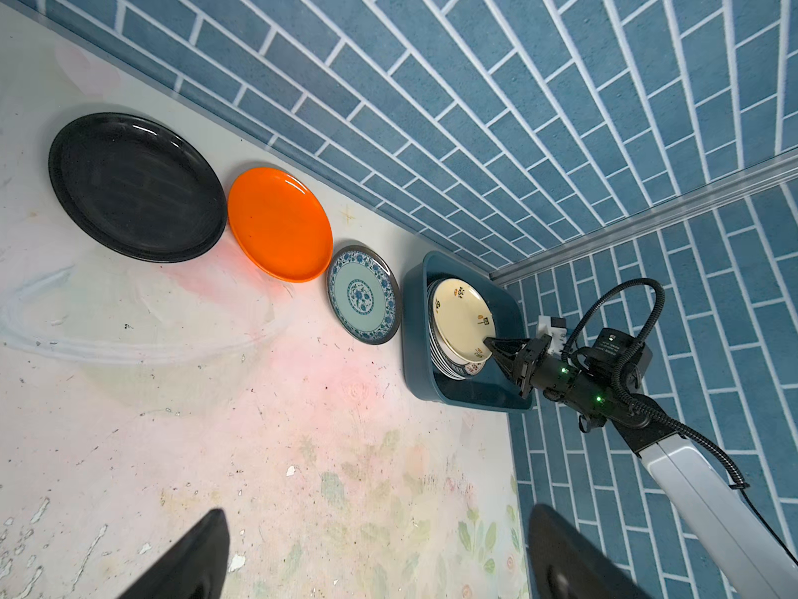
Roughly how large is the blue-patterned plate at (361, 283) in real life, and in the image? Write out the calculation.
Actual size ≈ 15.1 cm
Edge pixels: (341, 249), (387, 340)
Size in the image = √((387 - 341)² + (340 - 249)²) = 102 px
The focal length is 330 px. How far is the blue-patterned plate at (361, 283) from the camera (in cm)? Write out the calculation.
Distance = focal length × actual size / size in the image = 330 × 15.1 / 102 = 48.9 cm
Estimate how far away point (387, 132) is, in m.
0.485
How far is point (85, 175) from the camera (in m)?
0.315
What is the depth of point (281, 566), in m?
0.365
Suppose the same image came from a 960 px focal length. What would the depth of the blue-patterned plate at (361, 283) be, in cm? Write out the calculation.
Distance = focal length × actual size / size in the image = 960 × 15.1 / 102 = 142.1 cm
